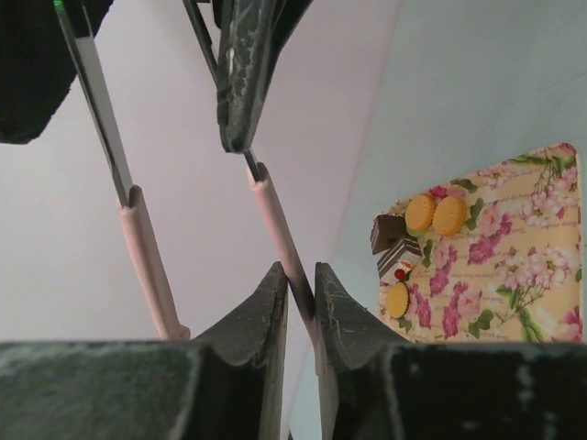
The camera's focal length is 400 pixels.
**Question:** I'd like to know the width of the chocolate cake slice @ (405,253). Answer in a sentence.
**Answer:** A grasp on the chocolate cake slice @ (405,253) requires a jaw opening of about 3.8 cm.

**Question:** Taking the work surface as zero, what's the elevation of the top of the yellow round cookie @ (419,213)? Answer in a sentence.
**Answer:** Measured up from the work surface, the highest point of the yellow round cookie @ (419,213) is at 2.4 cm.

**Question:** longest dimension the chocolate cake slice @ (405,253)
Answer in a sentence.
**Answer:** The estimated length of the chocolate cake slice @ (405,253) is 6.8 cm.

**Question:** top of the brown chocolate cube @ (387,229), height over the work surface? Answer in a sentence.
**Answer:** Measured up from the work surface, the highest point of the brown chocolate cube @ (387,229) is at 5.1 cm.

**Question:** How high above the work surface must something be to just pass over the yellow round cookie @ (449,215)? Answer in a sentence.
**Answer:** The top of the yellow round cookie @ (449,215) is 1.7 cm above the work surface.

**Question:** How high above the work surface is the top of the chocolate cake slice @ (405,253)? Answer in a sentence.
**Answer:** Measured up from the work surface, the highest point of the chocolate cake slice @ (405,253) is at 3.4 cm.

